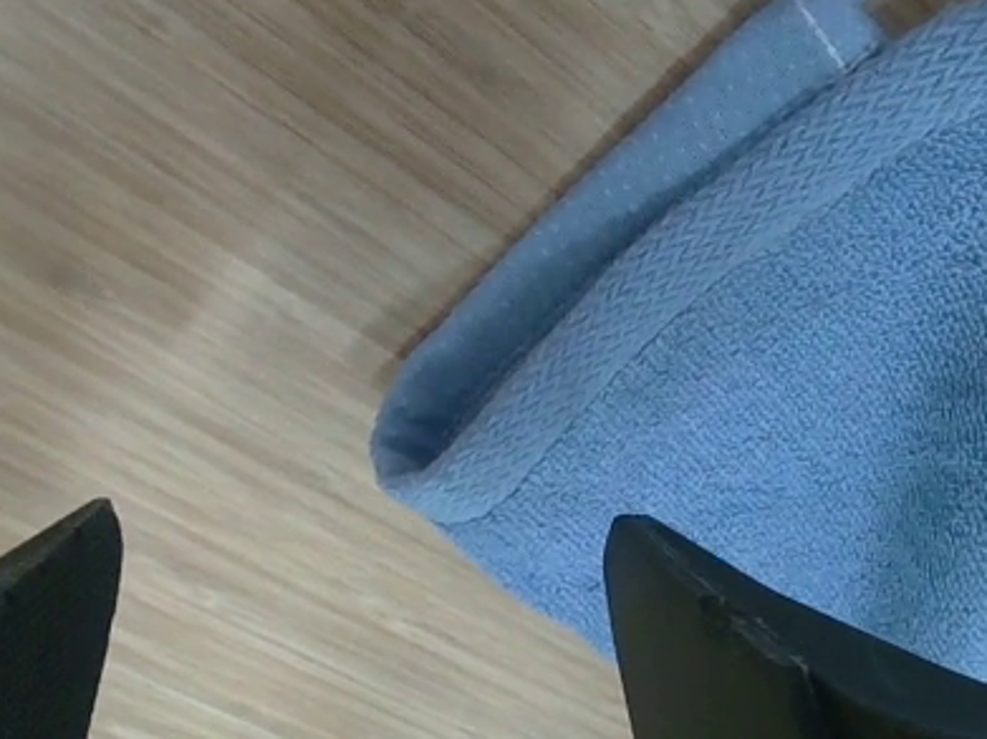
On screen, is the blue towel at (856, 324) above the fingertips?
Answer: Yes.
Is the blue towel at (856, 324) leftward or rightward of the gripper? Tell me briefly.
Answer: Right for the blue towel.
